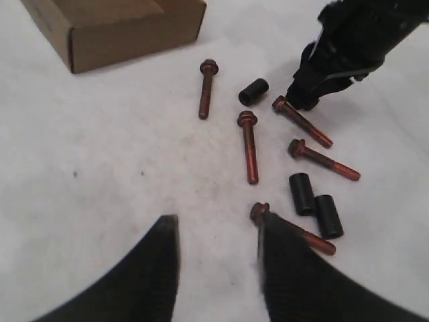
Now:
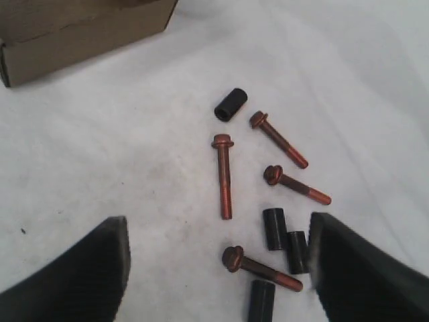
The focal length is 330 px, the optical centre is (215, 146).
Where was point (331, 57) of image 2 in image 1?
hidden
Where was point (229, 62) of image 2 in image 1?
[251, 67]
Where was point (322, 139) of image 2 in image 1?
[344, 129]
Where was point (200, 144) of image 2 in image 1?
[227, 122]
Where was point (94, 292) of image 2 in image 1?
on the gripper
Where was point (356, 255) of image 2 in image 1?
on the gripper
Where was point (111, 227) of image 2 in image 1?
on the gripper
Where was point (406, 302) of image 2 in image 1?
on the gripper
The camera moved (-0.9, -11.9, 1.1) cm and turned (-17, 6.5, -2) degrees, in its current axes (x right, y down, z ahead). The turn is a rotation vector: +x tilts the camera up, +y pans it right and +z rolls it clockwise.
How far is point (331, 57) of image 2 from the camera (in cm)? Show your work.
In image 1: hidden, so can't triangulate
Depth ≈ 41.8 cm
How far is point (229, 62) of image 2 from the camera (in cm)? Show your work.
In image 1: (251, 67)
Lens distortion: small
Corrected for the turn = (251, 67) rotated by (17, -6.5, 2) degrees = (220, -46)
Parallax in y = -46 - 62 = -108 px
Pixels from centre = -46 - 146 = -192 px
Depth = (focal length · move down - pixels from centre · move ahead) / parallax = (330 · (-11.9) - (-192) · 1.1) / (-108) = (-3927 - (-211.2)) / (-108) = -3715.8 / (-108) = 34.4 cm
